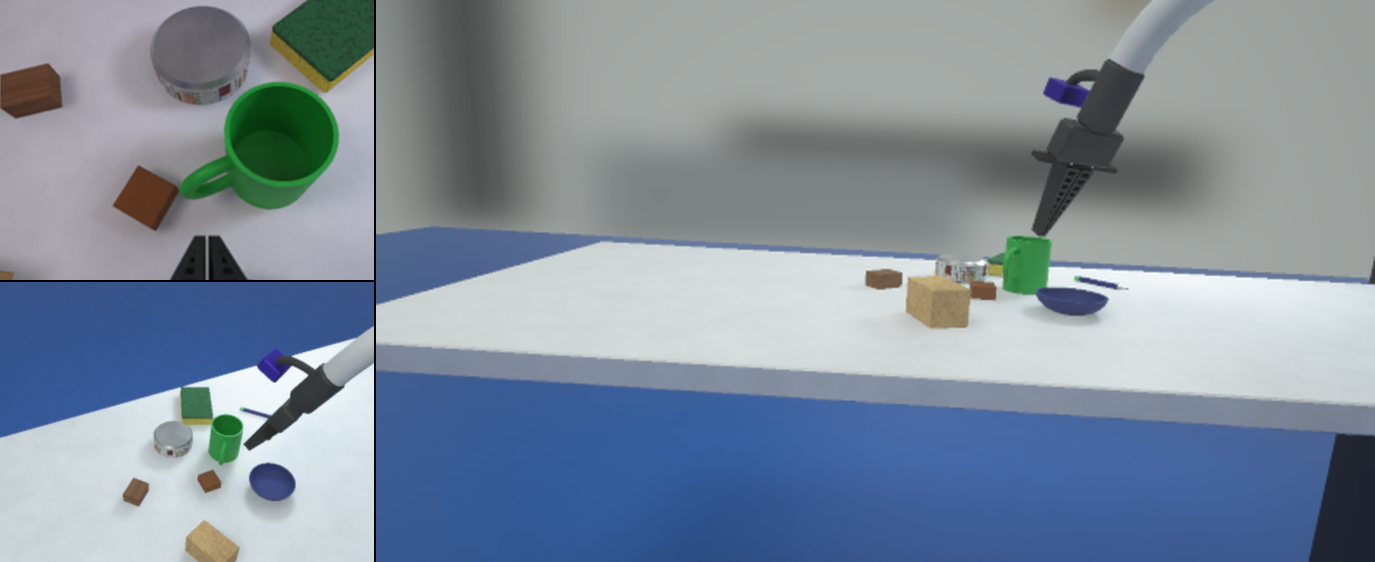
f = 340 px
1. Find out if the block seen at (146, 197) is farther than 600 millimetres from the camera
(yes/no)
No.
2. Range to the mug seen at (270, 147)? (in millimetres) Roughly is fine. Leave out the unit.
276
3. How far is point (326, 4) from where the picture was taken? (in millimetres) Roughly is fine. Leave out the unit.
291
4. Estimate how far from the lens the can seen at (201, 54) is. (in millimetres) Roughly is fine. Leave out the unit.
278
